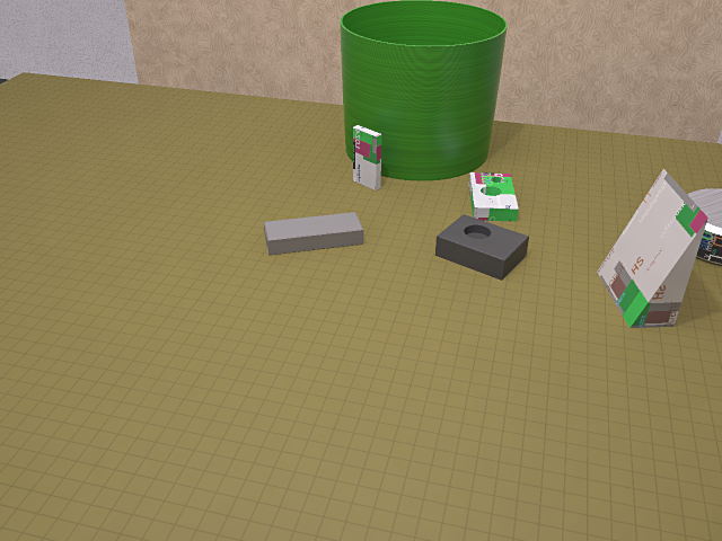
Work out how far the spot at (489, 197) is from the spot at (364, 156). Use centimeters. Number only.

12.9

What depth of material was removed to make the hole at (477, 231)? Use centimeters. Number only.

0.8

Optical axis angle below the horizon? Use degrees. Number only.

34

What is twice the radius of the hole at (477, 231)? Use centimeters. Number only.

2.3

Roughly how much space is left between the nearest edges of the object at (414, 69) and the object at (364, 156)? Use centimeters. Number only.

1.8

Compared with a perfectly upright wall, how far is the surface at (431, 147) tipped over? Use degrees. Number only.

3

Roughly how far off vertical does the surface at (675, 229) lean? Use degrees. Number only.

20

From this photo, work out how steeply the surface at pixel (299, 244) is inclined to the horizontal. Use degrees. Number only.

90

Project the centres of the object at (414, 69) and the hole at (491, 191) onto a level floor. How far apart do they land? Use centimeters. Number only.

14.2

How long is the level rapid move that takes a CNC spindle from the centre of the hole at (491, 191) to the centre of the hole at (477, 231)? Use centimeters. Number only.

8.9

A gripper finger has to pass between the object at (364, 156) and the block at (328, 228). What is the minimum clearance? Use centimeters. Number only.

7.2

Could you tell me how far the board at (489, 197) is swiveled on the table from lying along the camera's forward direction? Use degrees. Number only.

4

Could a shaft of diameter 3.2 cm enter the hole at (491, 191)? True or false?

False

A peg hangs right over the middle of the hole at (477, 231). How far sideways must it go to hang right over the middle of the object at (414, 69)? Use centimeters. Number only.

21.6

